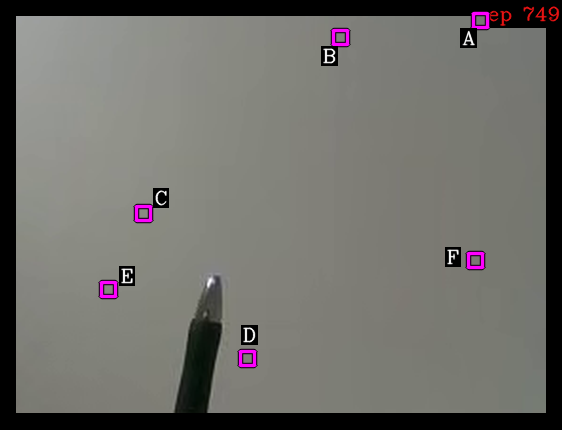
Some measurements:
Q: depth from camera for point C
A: ~51.3 centimetres
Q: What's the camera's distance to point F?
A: ~39.5 centimetres
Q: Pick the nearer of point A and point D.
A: point A
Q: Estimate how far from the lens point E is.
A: ~58.7 centimetres
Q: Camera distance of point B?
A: ~36.1 centimetres
